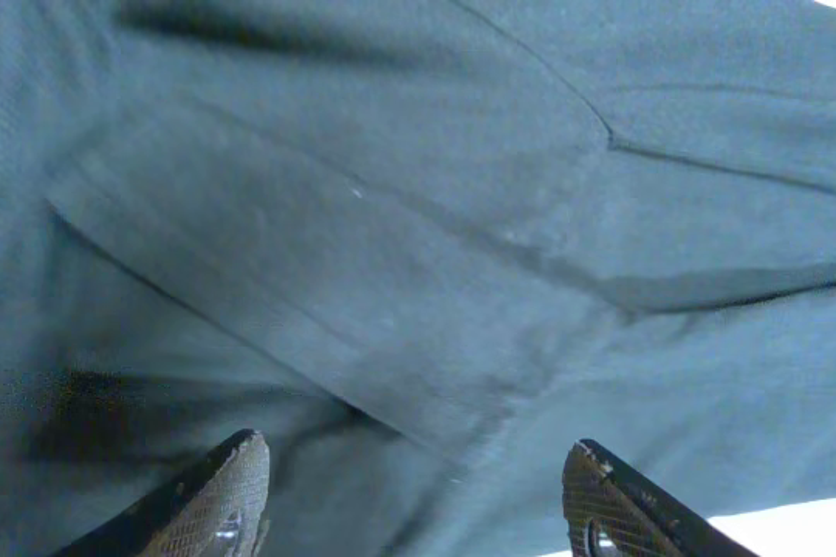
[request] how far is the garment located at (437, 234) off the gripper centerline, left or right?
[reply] Right 0.7cm.
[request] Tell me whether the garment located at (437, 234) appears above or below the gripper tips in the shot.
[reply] Above.
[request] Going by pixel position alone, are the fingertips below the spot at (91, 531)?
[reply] No.
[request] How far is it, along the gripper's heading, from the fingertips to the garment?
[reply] 10.3cm.
